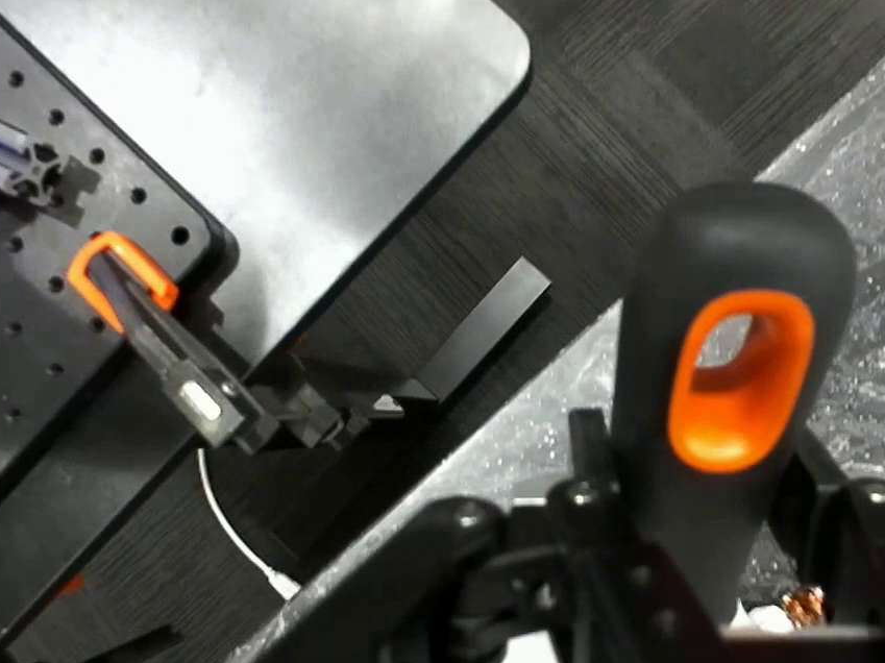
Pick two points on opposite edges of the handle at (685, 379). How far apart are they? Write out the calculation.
True size ≈ 3.6 cm
Edge pixels: (617, 353), (802, 426)
Size in the image = sqrt((802 - 617)^2 + (426 - 353)^2) = 199 px
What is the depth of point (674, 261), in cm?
11.5
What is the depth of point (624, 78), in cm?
142.2
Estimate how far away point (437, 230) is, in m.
1.428
